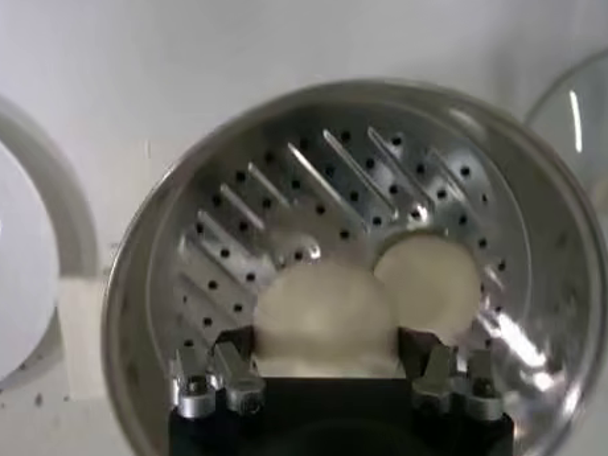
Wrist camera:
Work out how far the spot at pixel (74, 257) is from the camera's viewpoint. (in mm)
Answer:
440 mm
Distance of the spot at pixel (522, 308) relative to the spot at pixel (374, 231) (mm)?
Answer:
130 mm
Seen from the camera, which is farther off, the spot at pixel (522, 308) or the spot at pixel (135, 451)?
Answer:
the spot at pixel (522, 308)
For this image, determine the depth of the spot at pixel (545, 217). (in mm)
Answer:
293 mm
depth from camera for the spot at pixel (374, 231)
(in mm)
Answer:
309 mm
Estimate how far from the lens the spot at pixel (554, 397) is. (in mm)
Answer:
288 mm
